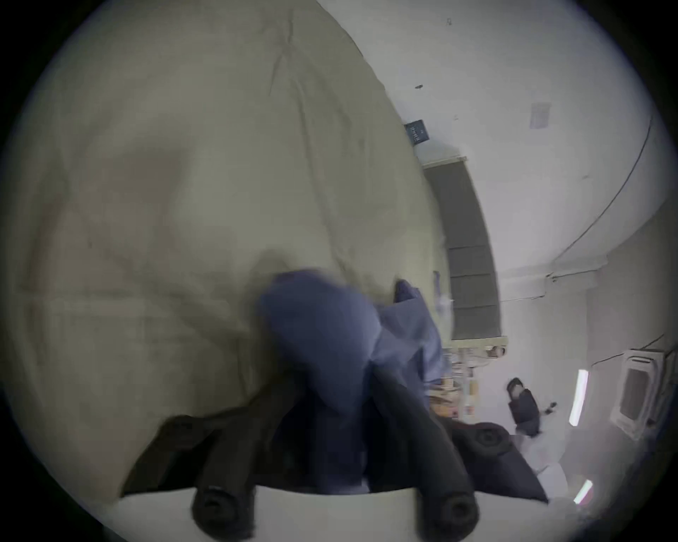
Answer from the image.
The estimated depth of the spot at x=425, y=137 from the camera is 101.1 cm.
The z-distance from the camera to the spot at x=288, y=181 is 10.9 cm.
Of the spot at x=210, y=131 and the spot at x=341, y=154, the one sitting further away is the spot at x=341, y=154.
